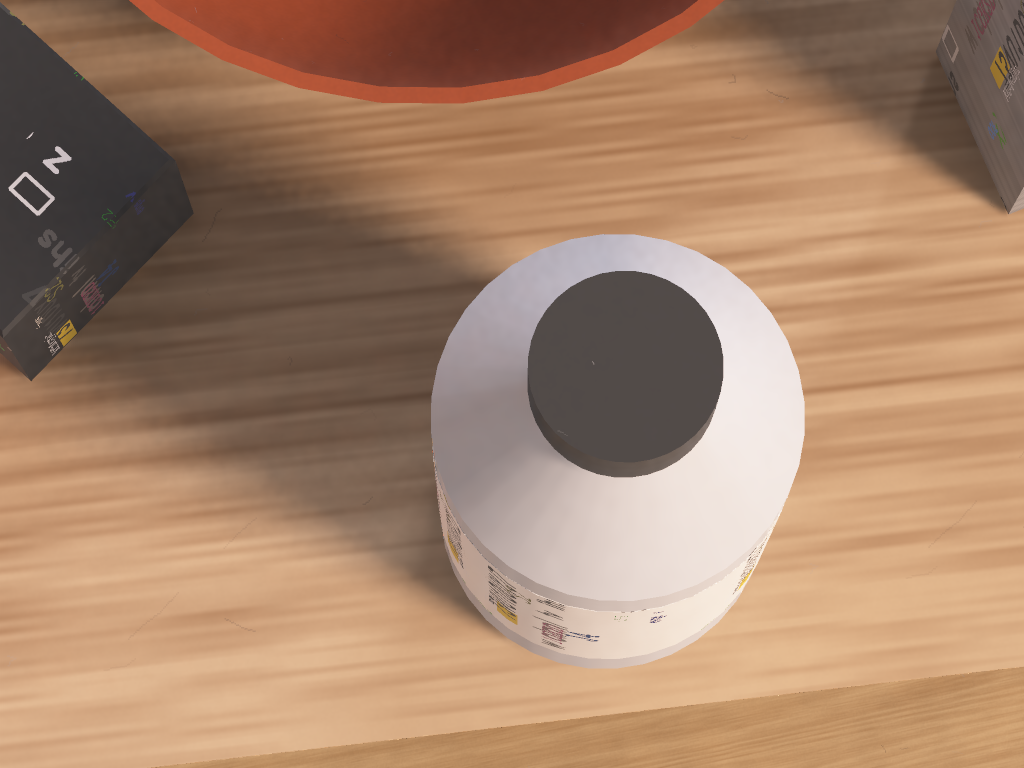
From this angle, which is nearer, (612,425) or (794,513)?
(612,425)

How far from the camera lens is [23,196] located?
0.629m

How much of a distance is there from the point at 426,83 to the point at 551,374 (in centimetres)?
11.3

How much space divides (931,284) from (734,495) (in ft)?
0.402

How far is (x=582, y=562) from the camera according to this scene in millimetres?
560

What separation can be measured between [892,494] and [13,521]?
0.543 ft

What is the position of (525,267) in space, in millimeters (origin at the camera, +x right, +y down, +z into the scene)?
(2, -19, 574)

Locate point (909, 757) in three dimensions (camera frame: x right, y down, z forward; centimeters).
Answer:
(15.7, 14.8, 138.3)

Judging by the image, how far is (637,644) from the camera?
2.037 feet

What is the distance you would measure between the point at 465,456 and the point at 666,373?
0.149 ft

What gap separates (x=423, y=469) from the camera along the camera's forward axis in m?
0.660

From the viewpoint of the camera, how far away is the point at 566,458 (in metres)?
0.543

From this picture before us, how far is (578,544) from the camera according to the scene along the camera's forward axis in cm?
55.8

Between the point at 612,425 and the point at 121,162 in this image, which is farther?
the point at 121,162

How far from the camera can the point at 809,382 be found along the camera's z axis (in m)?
0.663

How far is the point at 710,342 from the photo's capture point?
0.534 m

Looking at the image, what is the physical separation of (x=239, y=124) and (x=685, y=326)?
0.540 feet

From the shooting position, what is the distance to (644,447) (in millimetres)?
531

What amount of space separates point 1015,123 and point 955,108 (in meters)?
0.038

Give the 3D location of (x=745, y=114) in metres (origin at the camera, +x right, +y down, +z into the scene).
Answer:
(0.045, -0.052, 0.674)
